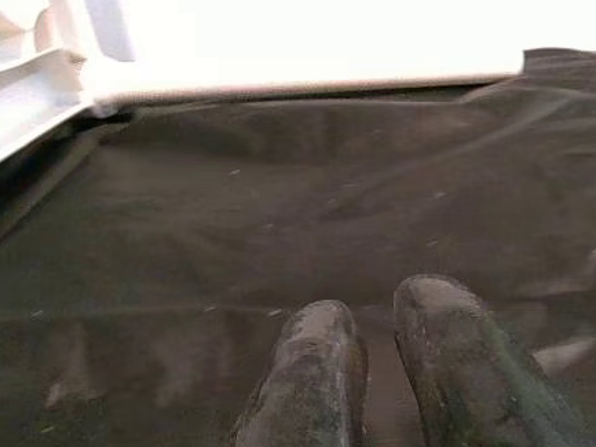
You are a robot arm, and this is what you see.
[request] How far off is the spot at pixel (430,282) from whoever took this picture? I need it in millimeters. Answer in a sentence.
[reply] The depth is 88 mm.
[request] How far apart are the spot at pixel (446,292) and the spot at pixel (430,282) in real space, point to point? I need it in millimeters. Answer in a sentence.
[reply] My estimate is 6 mm.
[request] Does the spot at pixel (414,373) or the spot at pixel (39,413) sit farther from the camera? Answer in a sentence.
[reply] My answer is the spot at pixel (39,413).
[request] Give the depth of the spot at pixel (51,312) relative to the camera. I need it in millimeters. Tell me briefly.
[reply] About 234 mm from the camera.
[request] how far the spot at pixel (414,373) from the spot at pixel (33,251)
I need it in millimeters. Tell me briefly.
[reply] roughly 253 mm
[request] What's the camera's distance to the spot at pixel (33,251)? I need it in millimeters. Tell me briefly.
[reply] 280 mm, roughly.
[request] For this image, is the camera closer to the spot at pixel (205,303) or not, when compared with the spot at pixel (446,292)?
[reply] no
[request] How far is it from the spot at pixel (205,303) over to the spot at pixel (51,312)? I need it in millimeters. Tell me briefly.
[reply] Just about 63 mm.
